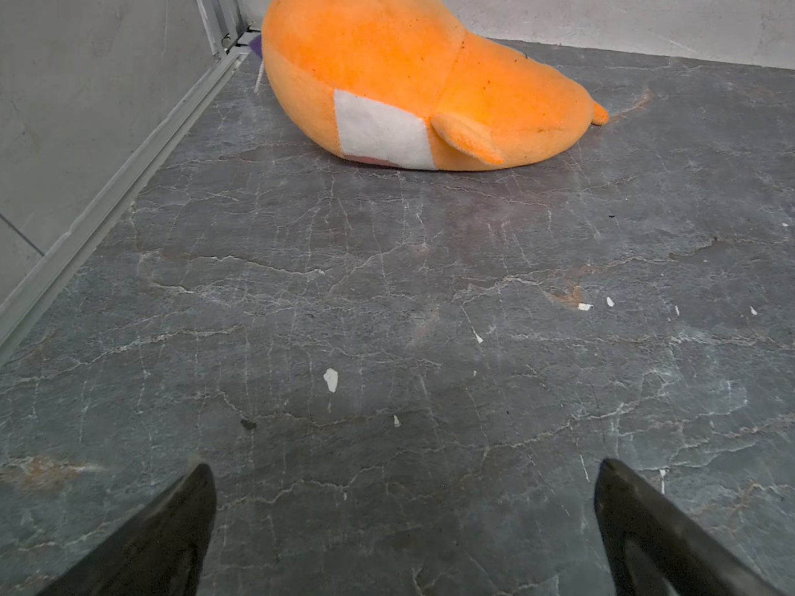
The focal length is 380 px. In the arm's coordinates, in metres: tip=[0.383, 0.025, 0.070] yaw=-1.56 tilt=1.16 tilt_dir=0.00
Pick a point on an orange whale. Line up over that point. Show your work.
Orange whale: at (411, 64)
Going straight down, the gripper lands at: (404, 528)
Gap right in the image: about 0.004 m
Gap up in the image: about 0.177 m
Image right, in the arm's axes = (cos(yaw), sin(yaw)) = (cos(-1.56), sin(-1.56)) = (0.011, -1.000)
Image up, in the arm's axes = (-sin(yaw), cos(yaw)) = (1.000, 0.011)
Move = gap right * image right + gap up * image up = 0.004 * (0.011, -1.000) + 0.177 * (1.000, 0.011) = (0.177, -0.002) m
Target = tip + move = (0.383, 0.025) + (0.177, -0.002) = (0.560, 0.023) m
Distance to move = sqrt(0.177^2 + (-0.002)^2) = 0.177 m
Lined up already (within 0.02 m)? 0.177 >= 0.02, so no
